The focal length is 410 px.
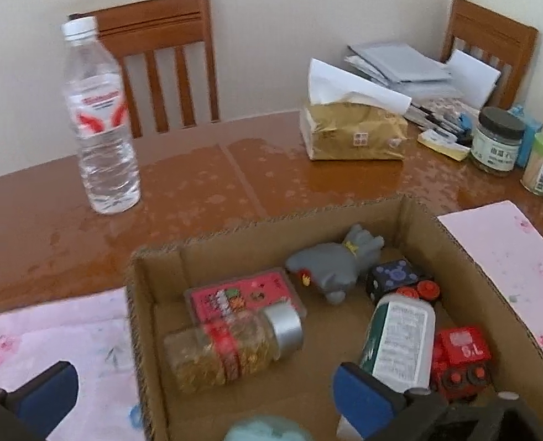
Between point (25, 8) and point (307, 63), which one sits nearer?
point (25, 8)

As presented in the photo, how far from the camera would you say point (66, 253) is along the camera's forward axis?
39.4 cm

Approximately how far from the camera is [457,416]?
8.5 centimetres

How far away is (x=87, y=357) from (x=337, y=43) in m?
1.288

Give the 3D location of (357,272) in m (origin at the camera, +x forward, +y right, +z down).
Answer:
(0.317, 0.068, 0.039)

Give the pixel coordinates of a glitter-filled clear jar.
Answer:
(228, 346)

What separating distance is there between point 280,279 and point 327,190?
17.5 cm

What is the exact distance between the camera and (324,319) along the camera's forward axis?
31.9 cm

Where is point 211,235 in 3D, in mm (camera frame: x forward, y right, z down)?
(311, -45, 11)

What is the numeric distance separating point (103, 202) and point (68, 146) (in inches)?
33.63

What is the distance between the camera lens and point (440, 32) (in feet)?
4.595

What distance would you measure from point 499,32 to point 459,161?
0.914 metres

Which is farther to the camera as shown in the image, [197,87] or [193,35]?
[197,87]

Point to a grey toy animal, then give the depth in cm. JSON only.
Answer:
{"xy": [338, 263], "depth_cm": 31.3}

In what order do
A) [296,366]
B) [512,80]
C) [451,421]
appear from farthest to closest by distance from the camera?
[512,80] > [296,366] > [451,421]

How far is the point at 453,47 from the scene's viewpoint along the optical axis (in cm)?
132.0

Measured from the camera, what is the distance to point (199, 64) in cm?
112.4

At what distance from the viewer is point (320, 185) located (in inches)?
19.22

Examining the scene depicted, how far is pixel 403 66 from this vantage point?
3.823ft
